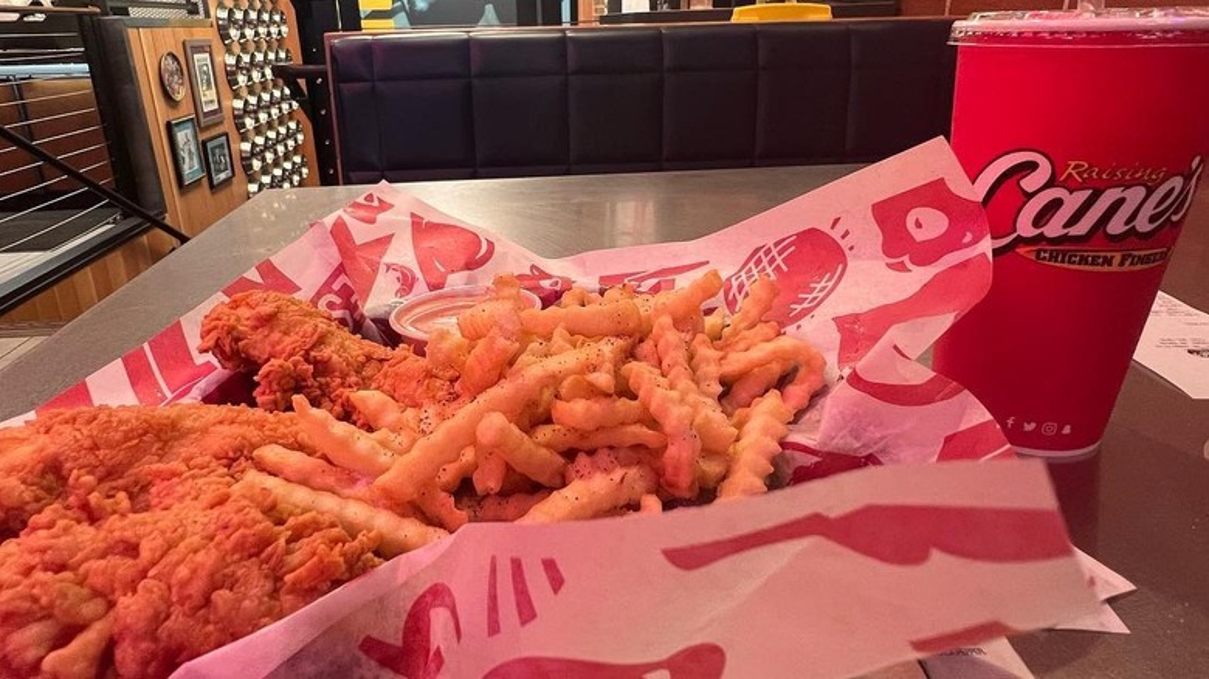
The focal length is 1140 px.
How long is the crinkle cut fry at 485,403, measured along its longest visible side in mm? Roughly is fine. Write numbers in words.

Seventy-nine millimetres.

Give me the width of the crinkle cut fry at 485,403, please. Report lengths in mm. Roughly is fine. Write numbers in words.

Eleven millimetres.

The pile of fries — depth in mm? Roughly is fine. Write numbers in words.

Three hundred thirty millimetres.

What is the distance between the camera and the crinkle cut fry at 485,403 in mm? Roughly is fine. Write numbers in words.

Three hundred twenty-four millimetres.

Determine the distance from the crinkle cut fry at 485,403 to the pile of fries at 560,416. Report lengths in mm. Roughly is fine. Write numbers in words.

Twenty-two millimetres.

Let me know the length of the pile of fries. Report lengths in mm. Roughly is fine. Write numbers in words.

One hundred seventy-five millimetres.

